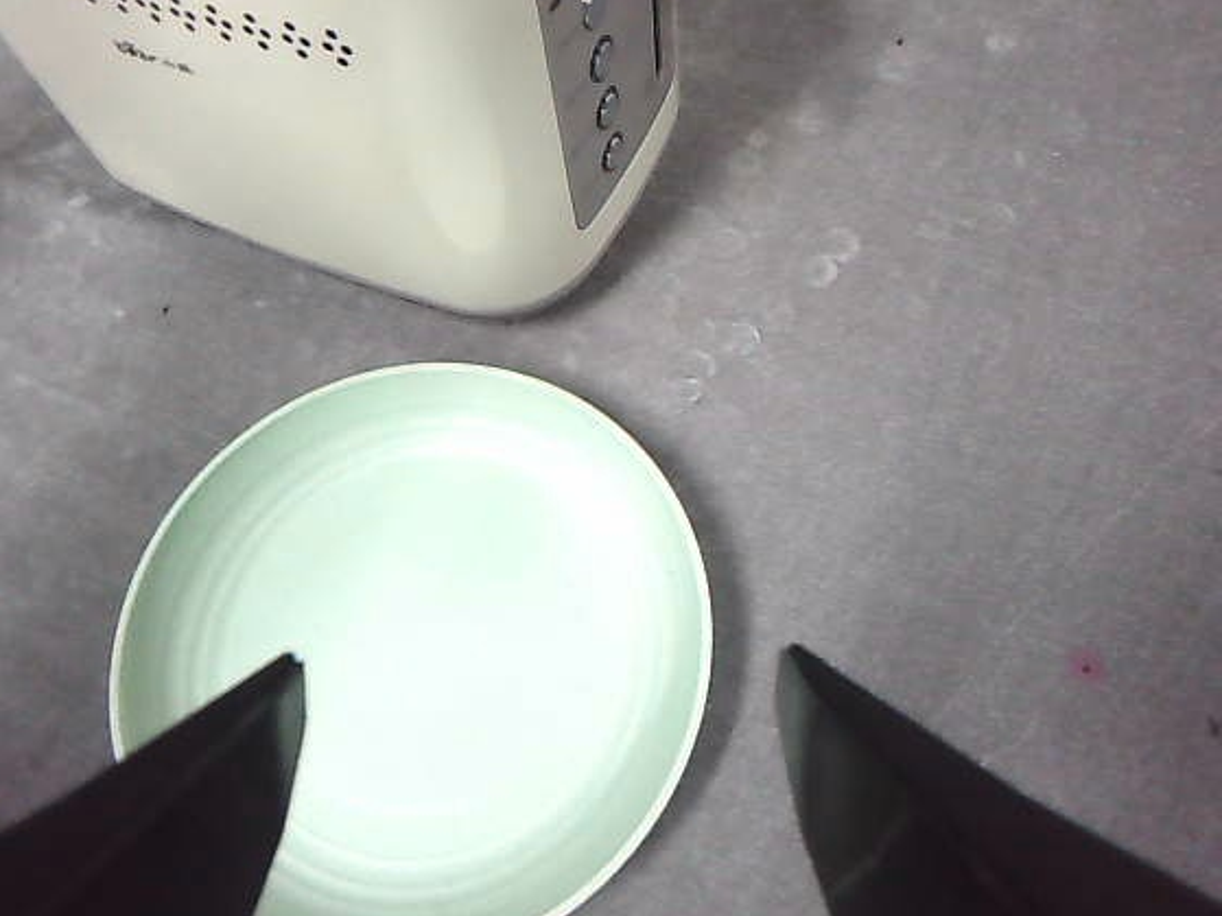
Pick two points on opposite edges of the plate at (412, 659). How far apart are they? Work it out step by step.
Physical size ≈ 19.8 cm
Opposite edges: (254, 425), (590, 896)
Size in pixels = √((590 - 254)² + (896 - 425)²) = 579 px
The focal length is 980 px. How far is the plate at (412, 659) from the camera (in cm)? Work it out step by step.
Distance from the camera = focal length · physical size / size in pixels = 980 · 19.8 / 579 = 33.5 cm
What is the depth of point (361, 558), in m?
0.36
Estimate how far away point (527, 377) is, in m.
0.36
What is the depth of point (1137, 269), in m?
0.37
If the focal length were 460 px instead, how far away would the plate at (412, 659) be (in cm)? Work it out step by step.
Distance from the camera = focal length · physical size / size in pixels = 460 · 19.8 / 579 = 15.7 cm
